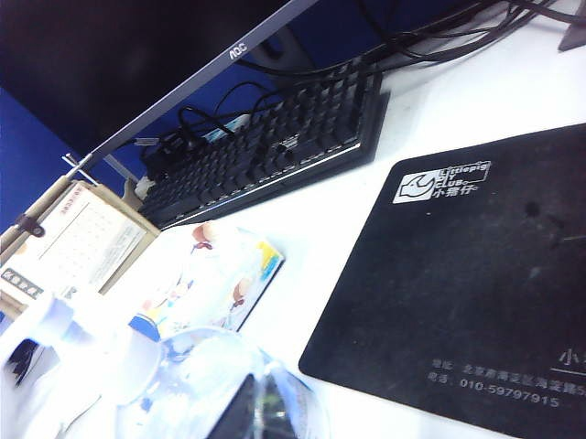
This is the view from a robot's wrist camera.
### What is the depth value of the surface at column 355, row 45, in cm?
Roughly 57.1 centimeters.

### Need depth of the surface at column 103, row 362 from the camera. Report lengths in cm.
Roughly 17.9 centimeters.

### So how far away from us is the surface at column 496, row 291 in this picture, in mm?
Roughly 232 millimeters.

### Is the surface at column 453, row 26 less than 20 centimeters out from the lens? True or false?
False.

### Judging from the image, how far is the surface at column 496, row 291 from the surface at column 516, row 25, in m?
Roughly 0.314 meters.

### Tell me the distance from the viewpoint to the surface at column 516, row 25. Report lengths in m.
Roughly 0.414 meters.

